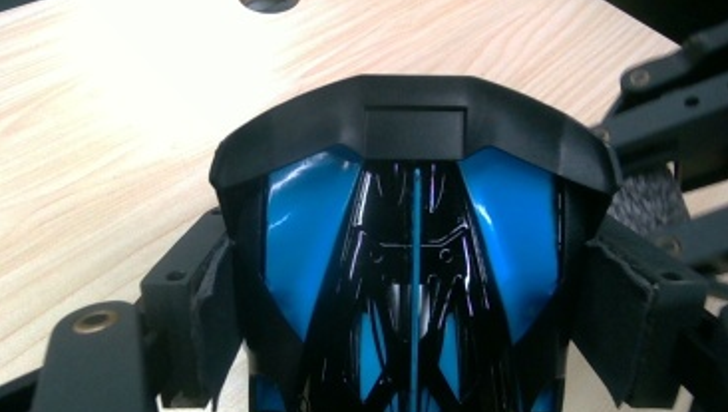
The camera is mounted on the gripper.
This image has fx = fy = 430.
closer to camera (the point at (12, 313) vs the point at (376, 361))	The point at (376, 361).
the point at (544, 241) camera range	7.1 cm.
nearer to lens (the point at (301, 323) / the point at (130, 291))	The point at (301, 323).
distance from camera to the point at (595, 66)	34.4 cm.
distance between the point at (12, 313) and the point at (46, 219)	5.0 cm.
